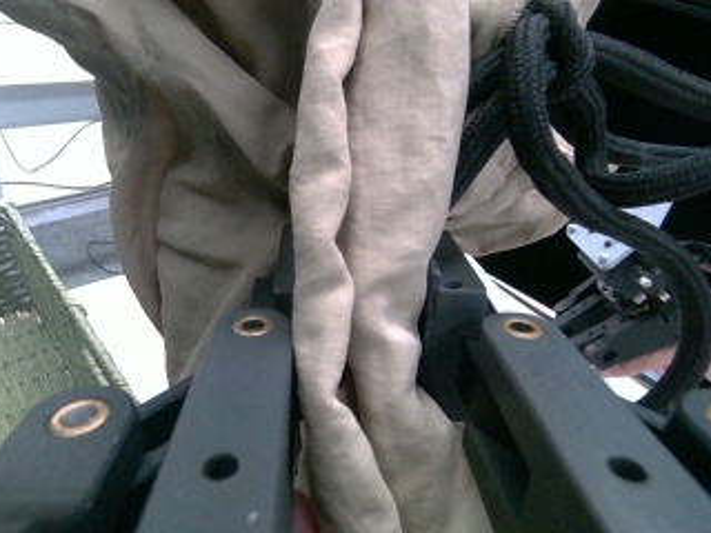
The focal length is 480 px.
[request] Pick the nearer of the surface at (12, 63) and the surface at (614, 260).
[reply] The surface at (614, 260).
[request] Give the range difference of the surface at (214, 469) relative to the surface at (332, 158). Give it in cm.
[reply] About -2.5 cm.
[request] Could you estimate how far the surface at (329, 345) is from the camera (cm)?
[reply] About 7.5 cm.
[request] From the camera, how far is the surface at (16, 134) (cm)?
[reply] About 160.7 cm.
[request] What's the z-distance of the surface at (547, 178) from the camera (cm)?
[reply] About 9.1 cm.
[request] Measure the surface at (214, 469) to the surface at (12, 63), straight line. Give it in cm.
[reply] About 182.1 cm.
